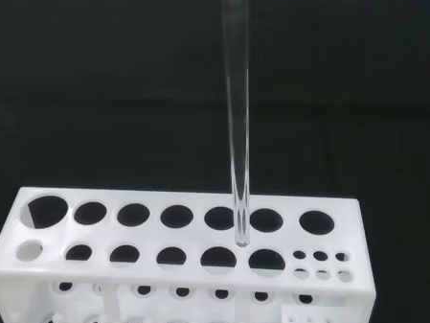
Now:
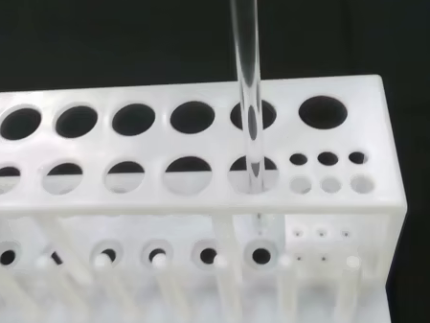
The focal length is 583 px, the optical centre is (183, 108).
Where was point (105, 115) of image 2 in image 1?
[155, 212]
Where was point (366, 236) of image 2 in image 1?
[345, 321]
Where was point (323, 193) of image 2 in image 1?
[317, 280]
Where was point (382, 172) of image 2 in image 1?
[359, 267]
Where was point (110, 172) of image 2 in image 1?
[160, 254]
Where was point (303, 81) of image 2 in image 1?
[301, 199]
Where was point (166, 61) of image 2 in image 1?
[185, 176]
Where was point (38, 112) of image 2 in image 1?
[104, 205]
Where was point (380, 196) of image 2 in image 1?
[358, 284]
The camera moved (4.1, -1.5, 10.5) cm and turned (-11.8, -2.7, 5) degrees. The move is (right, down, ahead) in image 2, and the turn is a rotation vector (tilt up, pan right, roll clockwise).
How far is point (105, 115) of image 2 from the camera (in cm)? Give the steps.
Match in image 1: (155, 212)
Lens distortion: small
Without the rotation = (155, 212) rotated by (11.8, 2.7, -5) degrees = (187, 92)
Parallax in x = 187 − 105 = 82 px
Pixels from centre = 187 − 183 = 4 px
Depth = (focal length × move right − pixels from centre × move ahead) / parallax = (583 × 4.1 − 4 × 10.5) / 82 = (2390.3 − 42) / 82 = 2348.3 / 82 = 28.6 cm
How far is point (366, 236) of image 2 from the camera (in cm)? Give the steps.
Match in image 1: (345, 321)
Lens distortion: small
Without the rotation = (345, 321) rotated by (11.8, 2.7, -5) degrees = (379, 180)
Parallax in y = 180 − 236 = -56 px
Pixels from centre = 180 − 108 = 72 px
Depth = (focal length × move down − pixels from centre × move ahead) / parallax = (583 × (-1.5) − 72 × 10.5) / (-56) = (-874.5 − 756) / (-56) = -1630.5 / (-56) = 29.1 cm
